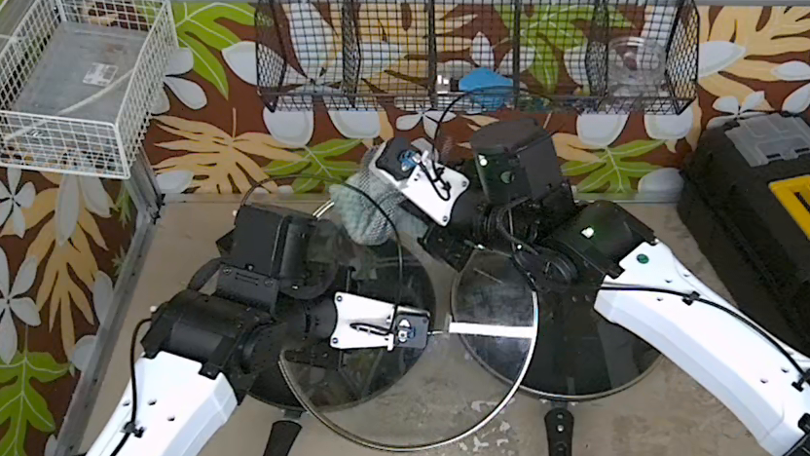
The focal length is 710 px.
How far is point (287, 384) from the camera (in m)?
0.81
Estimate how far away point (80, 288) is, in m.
1.05
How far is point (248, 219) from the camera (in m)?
0.56
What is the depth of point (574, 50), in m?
1.01
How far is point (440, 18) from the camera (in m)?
0.99
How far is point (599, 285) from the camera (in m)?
0.57
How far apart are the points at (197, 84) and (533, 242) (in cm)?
72.5
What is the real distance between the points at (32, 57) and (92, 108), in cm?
12.0
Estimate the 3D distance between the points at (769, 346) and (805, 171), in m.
0.60
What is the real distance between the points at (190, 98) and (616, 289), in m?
0.83
